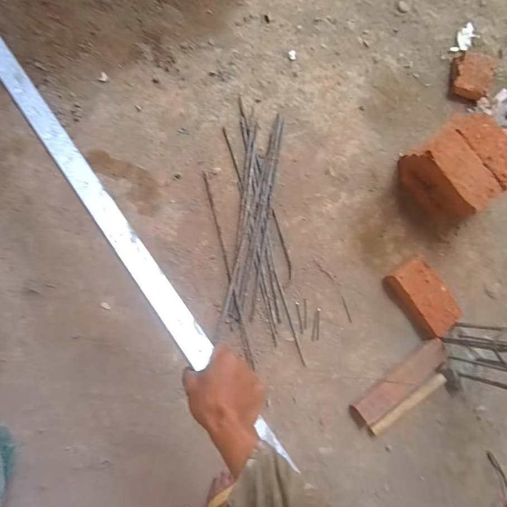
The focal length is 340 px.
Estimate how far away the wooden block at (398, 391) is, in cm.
84.2
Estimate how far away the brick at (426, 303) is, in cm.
88.3
